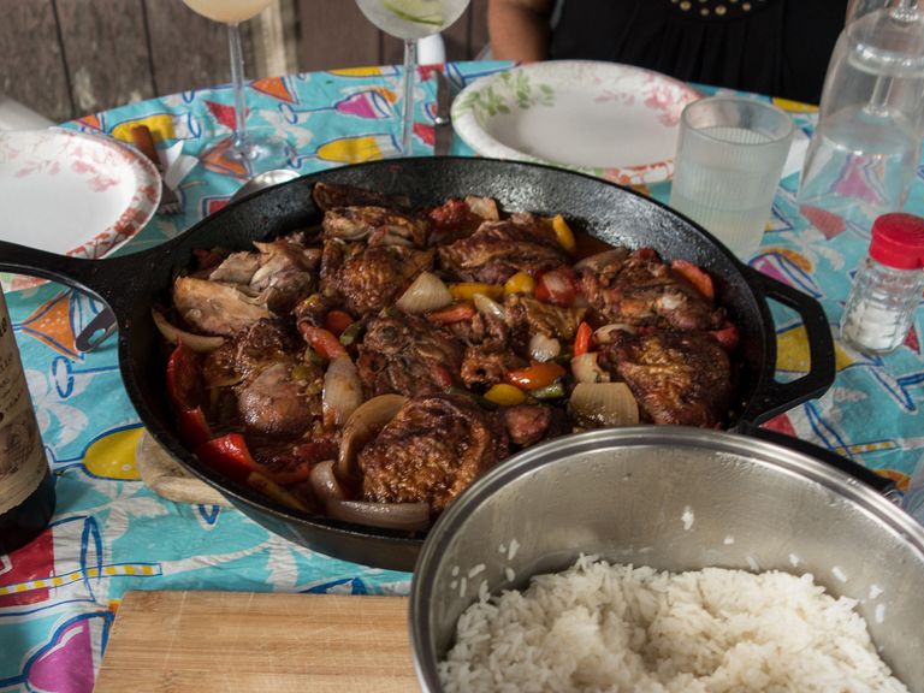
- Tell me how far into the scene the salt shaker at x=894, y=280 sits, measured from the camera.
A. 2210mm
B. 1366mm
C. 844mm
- C
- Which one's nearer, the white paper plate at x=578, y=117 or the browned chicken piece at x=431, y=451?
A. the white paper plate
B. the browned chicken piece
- B
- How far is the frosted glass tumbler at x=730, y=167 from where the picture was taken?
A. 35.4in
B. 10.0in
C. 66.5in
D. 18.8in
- A
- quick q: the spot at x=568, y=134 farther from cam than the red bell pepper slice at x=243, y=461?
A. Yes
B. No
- A
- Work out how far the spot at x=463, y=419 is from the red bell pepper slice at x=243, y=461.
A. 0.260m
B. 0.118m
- B
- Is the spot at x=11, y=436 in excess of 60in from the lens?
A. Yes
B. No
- B
